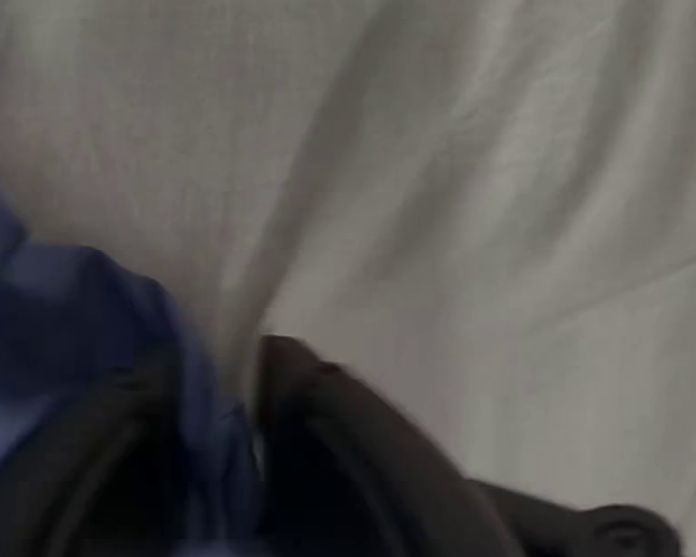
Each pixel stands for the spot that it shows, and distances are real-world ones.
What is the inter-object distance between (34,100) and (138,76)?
0.03 m

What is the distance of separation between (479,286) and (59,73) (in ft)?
0.40

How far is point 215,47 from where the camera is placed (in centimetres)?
11.6

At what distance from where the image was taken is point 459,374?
0.443ft

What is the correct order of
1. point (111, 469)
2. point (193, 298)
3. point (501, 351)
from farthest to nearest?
1. point (501, 351)
2. point (193, 298)
3. point (111, 469)

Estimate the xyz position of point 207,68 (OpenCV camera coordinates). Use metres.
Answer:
(-0.034, -0.052, 0.116)

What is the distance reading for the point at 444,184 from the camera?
0.13m

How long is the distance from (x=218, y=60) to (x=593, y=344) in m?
0.13

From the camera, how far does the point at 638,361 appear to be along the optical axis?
154 mm

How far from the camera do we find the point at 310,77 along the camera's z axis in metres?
0.12

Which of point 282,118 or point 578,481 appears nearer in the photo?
point 282,118

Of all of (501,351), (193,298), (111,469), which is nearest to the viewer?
(111,469)

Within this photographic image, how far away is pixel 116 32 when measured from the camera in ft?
0.36

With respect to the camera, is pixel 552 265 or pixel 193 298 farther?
pixel 552 265

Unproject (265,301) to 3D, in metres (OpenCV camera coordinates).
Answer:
(-0.019, 0.005, 0.120)

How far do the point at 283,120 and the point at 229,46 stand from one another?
0.02m

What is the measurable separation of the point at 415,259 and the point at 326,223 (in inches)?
0.98

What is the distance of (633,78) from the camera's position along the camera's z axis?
155mm

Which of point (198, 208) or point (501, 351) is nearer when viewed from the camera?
point (198, 208)

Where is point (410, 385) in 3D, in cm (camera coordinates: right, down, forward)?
(1.6, 2.7, 13.1)

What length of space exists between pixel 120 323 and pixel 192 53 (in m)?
0.07

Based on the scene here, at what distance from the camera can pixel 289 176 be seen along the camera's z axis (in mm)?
122

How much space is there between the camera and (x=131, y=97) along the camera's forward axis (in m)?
0.11
